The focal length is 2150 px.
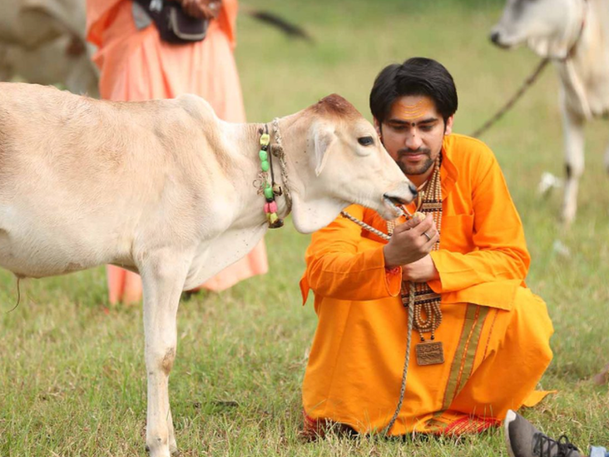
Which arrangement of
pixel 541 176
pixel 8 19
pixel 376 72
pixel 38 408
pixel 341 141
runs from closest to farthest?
pixel 341 141 → pixel 38 408 → pixel 8 19 → pixel 541 176 → pixel 376 72

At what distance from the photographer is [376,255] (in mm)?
6575

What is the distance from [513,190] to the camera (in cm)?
1568

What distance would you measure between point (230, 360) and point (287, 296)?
2.22 metres

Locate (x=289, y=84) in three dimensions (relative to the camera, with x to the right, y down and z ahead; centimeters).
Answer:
(-17, -163, 2434)

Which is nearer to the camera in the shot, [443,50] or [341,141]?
[341,141]

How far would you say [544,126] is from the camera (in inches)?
820

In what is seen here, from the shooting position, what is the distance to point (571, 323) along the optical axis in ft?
32.2

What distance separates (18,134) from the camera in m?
6.11

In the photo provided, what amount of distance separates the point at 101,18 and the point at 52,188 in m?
4.24

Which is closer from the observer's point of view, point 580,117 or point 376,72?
point 580,117

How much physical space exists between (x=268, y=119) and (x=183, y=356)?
11.7 meters

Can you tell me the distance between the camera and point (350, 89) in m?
23.9

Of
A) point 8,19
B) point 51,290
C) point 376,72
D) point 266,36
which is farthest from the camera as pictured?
point 266,36

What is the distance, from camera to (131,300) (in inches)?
412

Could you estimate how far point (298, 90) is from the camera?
23625 millimetres

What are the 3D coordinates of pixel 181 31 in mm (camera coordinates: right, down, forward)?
(-579, -930, 10123)

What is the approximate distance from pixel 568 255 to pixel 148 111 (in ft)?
20.0

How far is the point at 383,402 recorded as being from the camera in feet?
23.3

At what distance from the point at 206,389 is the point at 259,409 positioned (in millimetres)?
376

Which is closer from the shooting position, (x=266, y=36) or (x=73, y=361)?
(x=73, y=361)

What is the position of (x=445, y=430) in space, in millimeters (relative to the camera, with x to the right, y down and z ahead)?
(469, 672, 7134)

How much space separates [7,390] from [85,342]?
1281 millimetres
